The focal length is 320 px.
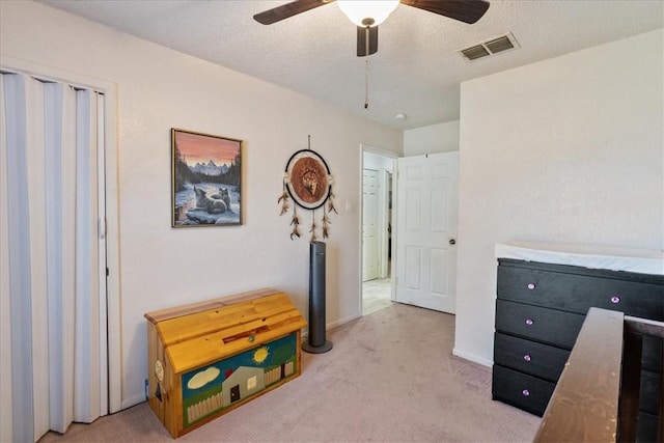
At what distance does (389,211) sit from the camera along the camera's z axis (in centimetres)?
596

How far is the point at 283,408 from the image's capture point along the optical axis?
2.12 m

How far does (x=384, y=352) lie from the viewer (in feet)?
9.63

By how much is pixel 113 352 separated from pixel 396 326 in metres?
2.65

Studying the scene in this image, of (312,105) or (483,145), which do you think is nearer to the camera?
(483,145)

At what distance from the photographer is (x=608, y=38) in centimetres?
204

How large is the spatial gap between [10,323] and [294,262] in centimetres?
193

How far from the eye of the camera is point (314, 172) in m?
3.23

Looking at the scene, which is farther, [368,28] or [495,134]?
[495,134]

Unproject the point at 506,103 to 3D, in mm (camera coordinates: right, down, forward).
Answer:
(1389, -940, 2539)

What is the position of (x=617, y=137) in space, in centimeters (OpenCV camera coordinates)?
(188, -55, 210)

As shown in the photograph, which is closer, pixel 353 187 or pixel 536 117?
pixel 536 117

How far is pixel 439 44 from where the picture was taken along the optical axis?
6.91ft

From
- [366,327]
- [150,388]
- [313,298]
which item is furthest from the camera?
[366,327]

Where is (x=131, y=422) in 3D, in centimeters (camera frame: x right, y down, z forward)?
(-123, 123, 196)

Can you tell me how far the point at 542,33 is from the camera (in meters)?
1.98

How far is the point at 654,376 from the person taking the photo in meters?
1.60

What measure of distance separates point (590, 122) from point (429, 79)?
120cm

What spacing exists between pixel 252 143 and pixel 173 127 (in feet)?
2.10

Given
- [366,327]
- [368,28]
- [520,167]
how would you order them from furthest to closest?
[366,327] > [520,167] > [368,28]

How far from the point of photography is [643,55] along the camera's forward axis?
2.00m

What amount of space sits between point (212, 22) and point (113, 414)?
2493mm

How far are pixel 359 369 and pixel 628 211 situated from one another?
2.20 meters
